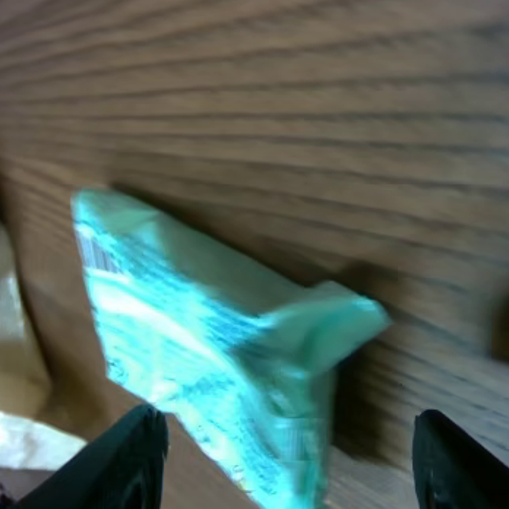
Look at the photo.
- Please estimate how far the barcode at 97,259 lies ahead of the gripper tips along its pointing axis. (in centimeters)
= 7
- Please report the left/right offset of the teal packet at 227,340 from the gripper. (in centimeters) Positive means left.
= 2
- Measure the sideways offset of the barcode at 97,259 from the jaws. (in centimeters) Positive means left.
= 7
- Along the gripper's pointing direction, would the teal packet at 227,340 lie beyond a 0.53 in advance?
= Yes.
